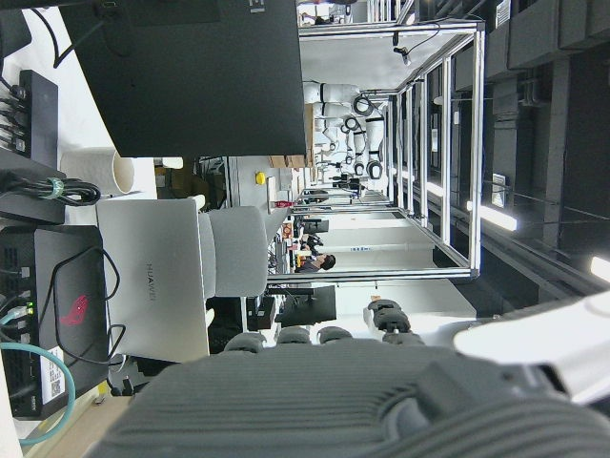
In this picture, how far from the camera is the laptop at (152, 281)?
82.0cm.
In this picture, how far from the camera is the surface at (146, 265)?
81.3cm.
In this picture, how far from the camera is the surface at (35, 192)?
58.7cm.
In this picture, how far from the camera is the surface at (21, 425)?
60.3cm.
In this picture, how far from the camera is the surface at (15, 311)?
59.1cm.
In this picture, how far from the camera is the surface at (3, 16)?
57.8cm.
